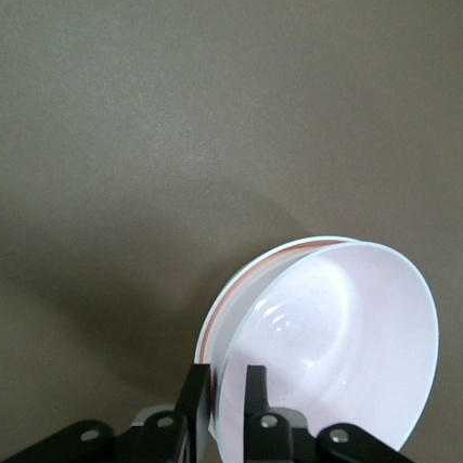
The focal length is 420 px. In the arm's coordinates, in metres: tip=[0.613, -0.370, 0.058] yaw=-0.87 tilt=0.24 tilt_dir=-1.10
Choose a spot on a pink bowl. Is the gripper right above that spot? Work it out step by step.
Pink bowl: at (338, 335)
Going straight down, the gripper lands at: (208, 333)
Offset right in the image ≈ 0.067 m
Offset up in the image ≈ -0.003 m
Image right, in the arm's axes = (cos(yaw), sin(yaw)) = (cos(-0.87), sin(-0.87)) = (0.645, -0.764)
Image up, in the arm's axes = (-sin(yaw), cos(yaw)) = (0.764, 0.645)
Move = offset right × image right + offset up × image up = 0.067 × (0.645, -0.764) + (-0.003) × (0.764, 0.645) = (0.041, -0.053) m
Target = tip + move = (0.613, -0.370) + (0.041, -0.053) = (0.654, -0.423) m
Distance to move = √(0.041² + (-0.053)²) = 0.067 m
Lined up (within 0.02 m)? 0.067 ≥ 0.02, so no
